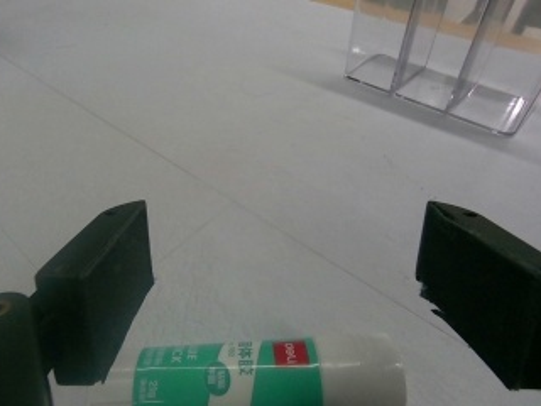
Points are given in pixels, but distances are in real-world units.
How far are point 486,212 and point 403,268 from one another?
0.207ft

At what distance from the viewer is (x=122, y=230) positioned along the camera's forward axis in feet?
0.260

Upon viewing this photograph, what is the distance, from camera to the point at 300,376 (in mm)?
109

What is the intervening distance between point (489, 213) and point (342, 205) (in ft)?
0.250

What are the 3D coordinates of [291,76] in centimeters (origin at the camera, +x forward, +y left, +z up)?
(29.6, -1.7, 10.1)

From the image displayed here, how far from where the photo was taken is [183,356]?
11.3 cm

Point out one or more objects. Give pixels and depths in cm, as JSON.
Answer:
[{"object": "white glue stick", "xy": [266, 371], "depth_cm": 11.0}]

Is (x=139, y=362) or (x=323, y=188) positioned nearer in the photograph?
(x=139, y=362)

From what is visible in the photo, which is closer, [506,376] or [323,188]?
[506,376]

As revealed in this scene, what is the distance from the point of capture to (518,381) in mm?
72

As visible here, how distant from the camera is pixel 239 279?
16.4cm

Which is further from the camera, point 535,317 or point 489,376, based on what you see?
point 489,376

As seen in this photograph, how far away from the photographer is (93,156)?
22.4cm

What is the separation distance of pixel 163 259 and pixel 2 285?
7.3 cm

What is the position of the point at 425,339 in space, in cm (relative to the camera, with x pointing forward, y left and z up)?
(14.8, -6.1, -5.4)

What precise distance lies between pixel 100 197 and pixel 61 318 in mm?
149

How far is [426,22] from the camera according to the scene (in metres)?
0.234

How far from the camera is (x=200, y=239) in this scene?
17.9 cm
